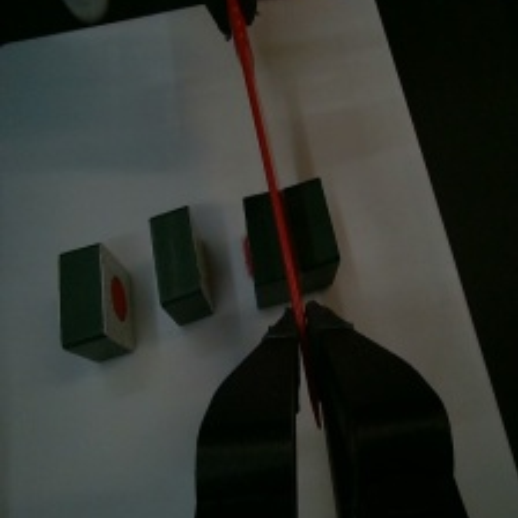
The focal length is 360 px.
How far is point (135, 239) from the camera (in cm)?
20.9
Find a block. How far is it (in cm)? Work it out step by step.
Pixel: (95, 290)
Endpoints: (62, 303), (131, 300)
Size in pixels = √((131 - 62)² + (303 - 300)²) = 69 px
Real size ≈ 3.4 cm
Depth = focal length · real size / size in pixels = 360 · 3.4 / 69 = 17.7 cm
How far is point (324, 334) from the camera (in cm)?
11.0
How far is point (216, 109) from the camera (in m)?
0.234
